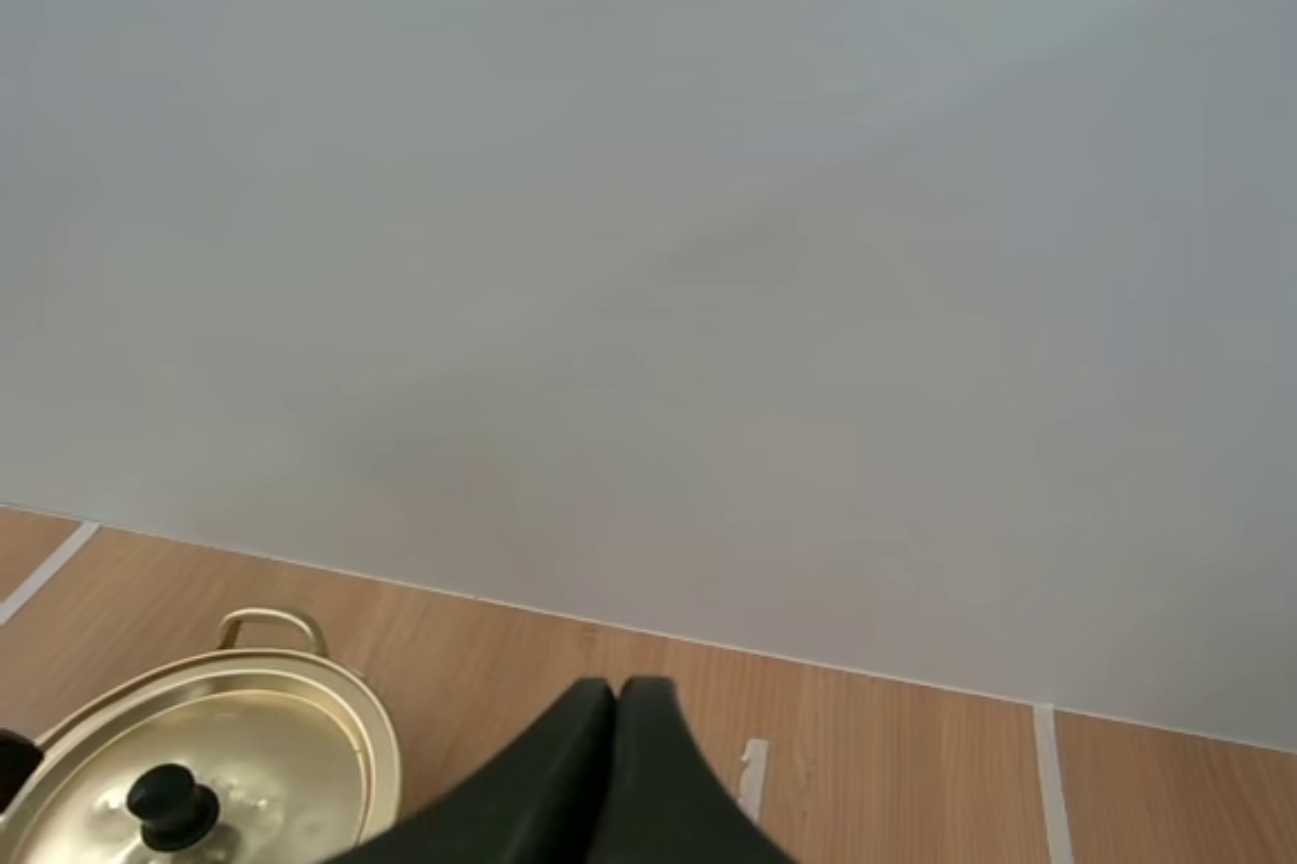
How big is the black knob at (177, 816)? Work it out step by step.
Physical size ≈ 3.3 cm
Opposite edges: (139, 778), (199, 838)
Size in pixels = √((199 − 139)² + (838 − 778)²) = 85 px
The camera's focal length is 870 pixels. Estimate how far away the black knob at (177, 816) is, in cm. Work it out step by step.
Distance = focal length × physical size / size in pixels = 870 × 3.3 / 85 = 33.8 cm
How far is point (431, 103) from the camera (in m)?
0.32
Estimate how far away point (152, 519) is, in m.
0.55
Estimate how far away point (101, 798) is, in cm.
35.3
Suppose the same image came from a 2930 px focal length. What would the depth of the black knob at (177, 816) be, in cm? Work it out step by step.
Distance = focal length × physical size / size in pixels = 2930 × 3.3 / 85 = 113.8 cm
